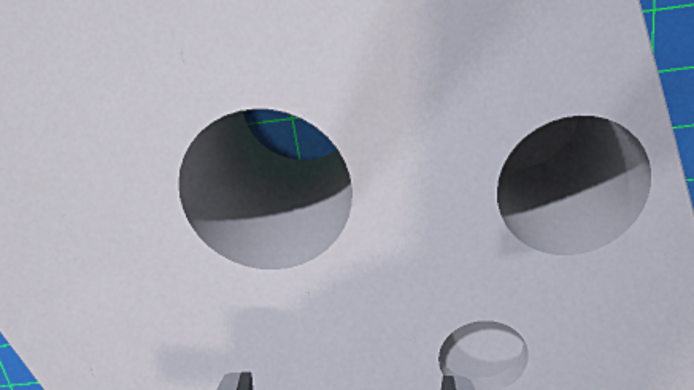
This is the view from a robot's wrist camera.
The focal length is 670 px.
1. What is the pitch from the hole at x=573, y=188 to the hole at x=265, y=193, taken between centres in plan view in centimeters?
Approximately 6.8 cm
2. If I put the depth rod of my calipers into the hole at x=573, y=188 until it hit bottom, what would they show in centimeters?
Approximately 5.7 cm
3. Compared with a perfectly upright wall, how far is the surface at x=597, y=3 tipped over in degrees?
Approximately 90 degrees
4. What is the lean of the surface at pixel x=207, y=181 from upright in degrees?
Approximately 0 degrees
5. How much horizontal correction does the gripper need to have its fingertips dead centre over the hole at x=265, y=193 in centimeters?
Approximately 3.9 cm
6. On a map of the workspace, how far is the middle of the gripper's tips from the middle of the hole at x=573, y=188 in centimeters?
Approximately 6.0 cm
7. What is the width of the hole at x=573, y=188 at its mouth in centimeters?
Approximately 3.3 cm
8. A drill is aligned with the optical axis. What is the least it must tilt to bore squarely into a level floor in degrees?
Approximately 23 degrees
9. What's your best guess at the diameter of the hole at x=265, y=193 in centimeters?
Approximately 3.9 cm
